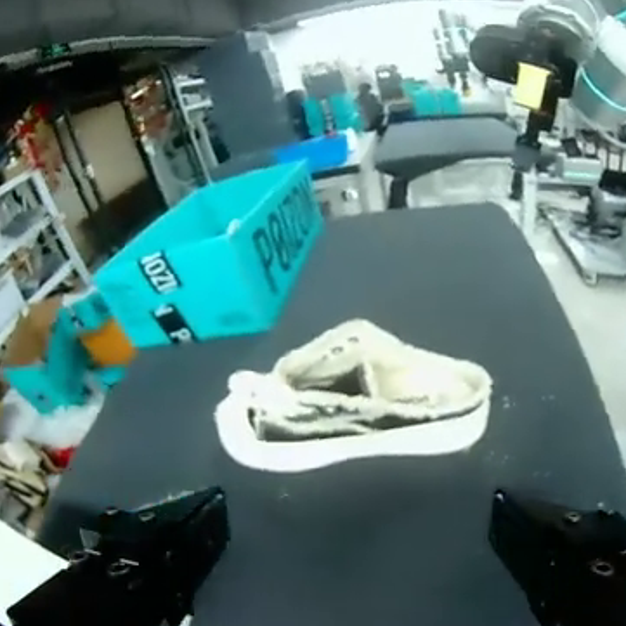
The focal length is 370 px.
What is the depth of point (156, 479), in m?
0.36
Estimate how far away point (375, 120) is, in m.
3.95
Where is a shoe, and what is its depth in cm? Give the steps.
Position in the image: (280, 413)
Opposite edges: (344, 323), (360, 456)
Apparent size = sqrt((360 - 344)**2 + (456 - 323)**2) = 134 px
Physical size ~ 12.1 cm
Depth = focal length * physical size / apparent size = 370 * 12.1 / 134 = 33.4 cm
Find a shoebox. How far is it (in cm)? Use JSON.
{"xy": [214, 269], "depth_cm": 44.6}
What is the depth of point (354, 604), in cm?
23.9
